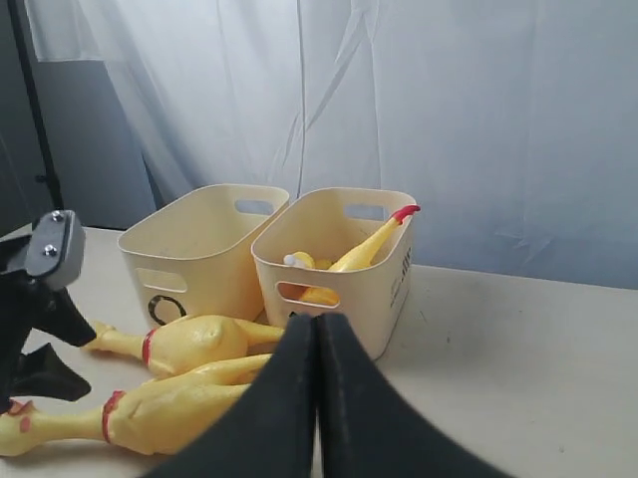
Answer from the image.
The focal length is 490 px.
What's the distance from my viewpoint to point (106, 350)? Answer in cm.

Looks like 66.0 cm.

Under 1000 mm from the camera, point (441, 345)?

Yes.

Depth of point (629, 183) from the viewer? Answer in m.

It's 0.754 m away.

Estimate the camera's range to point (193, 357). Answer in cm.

55.5 cm from the camera.

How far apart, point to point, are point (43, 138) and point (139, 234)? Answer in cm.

Estimated: 86.6 cm.

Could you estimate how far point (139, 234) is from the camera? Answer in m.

That's 0.699 m.

